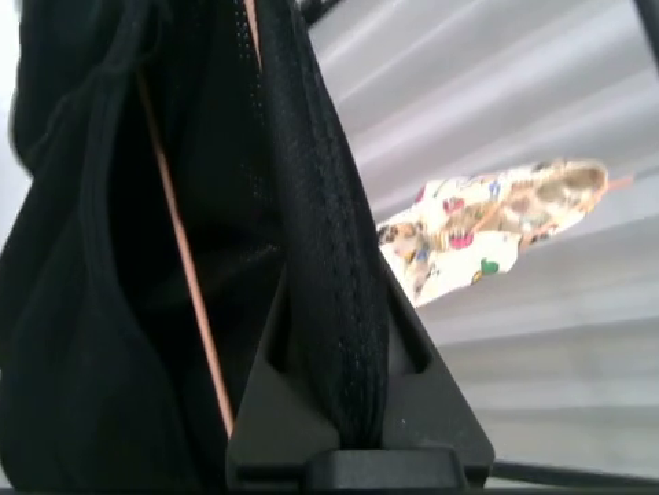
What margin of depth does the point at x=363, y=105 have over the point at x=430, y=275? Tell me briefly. Depth-wise, the point at x=363, y=105 exceeds the point at x=430, y=275 by 0.956 m.
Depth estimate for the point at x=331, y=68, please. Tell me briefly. Looking through the camera, the point at x=331, y=68 is about 1.560 m away.
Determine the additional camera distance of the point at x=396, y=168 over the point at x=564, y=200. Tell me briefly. The depth of the point at x=396, y=168 exceeds that of the point at x=564, y=200 by 0.873 m.
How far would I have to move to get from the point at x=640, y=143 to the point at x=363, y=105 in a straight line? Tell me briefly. From the point at x=640, y=143 to the point at x=363, y=105 it is 0.781 m.
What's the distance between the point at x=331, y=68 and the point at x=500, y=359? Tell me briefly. The distance from the point at x=331, y=68 to the point at x=500, y=359 is 1.076 m.
